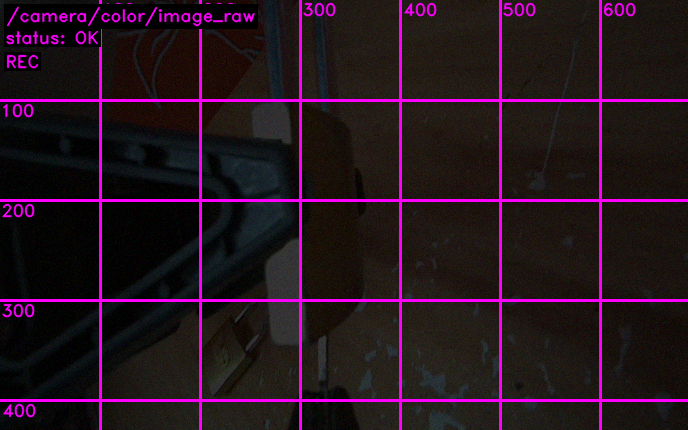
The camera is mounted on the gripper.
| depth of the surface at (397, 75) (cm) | 40.7 |
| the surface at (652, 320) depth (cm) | 19.0 |
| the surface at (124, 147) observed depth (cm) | 7.4 |
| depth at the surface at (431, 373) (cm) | 23.4 |
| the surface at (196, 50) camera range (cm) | 66.9 |
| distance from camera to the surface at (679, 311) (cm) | 18.7 |
